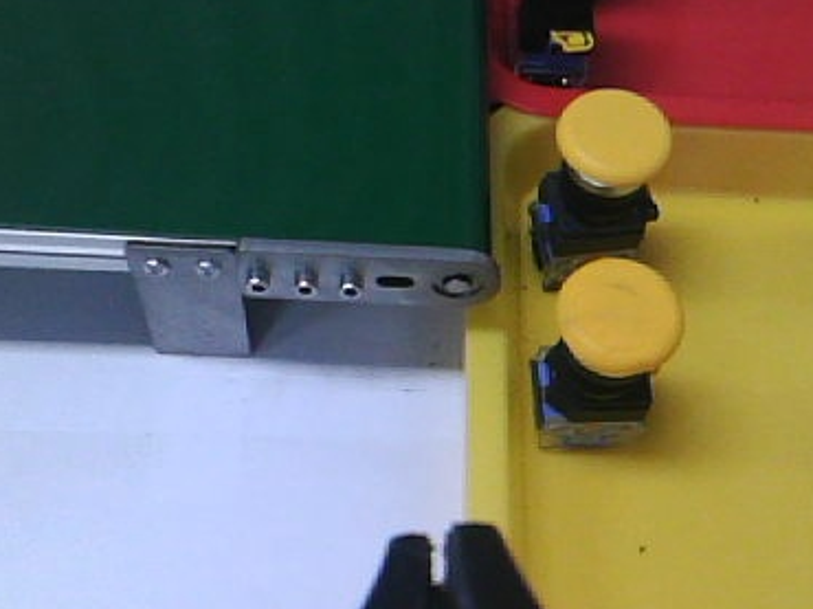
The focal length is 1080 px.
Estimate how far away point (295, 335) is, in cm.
39.2
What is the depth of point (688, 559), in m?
0.357
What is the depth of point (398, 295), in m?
0.343
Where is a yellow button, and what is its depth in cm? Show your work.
Location: (616, 311)
Edges: (559, 317), (682, 317)
Size in pixels = 682 - 559 = 123 px
True size ≈ 3.6 cm
Depth = focal length * true size / size in pixels = 1080 * 3.6 / 123 = 31.6 cm
